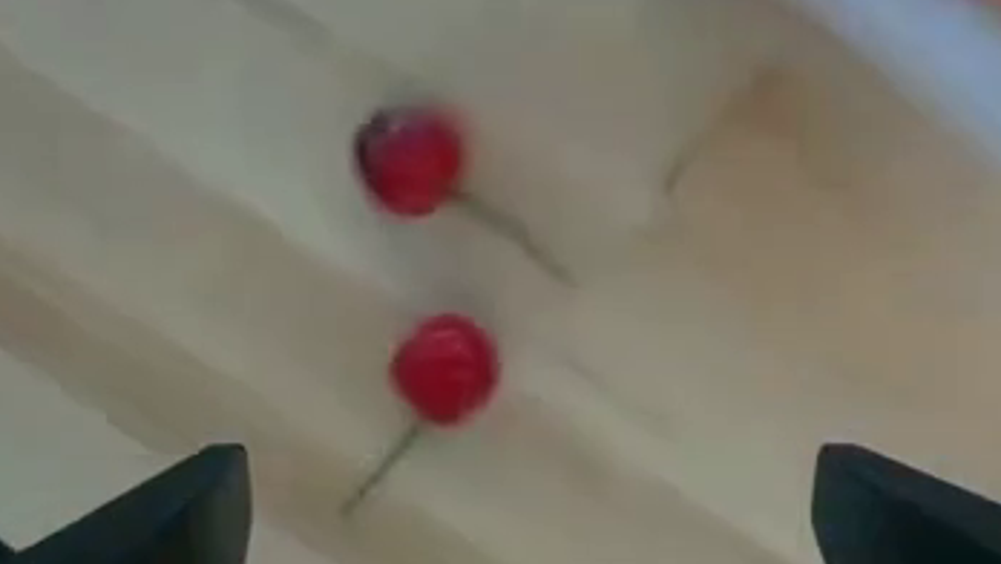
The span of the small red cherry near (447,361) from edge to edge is 2cm.
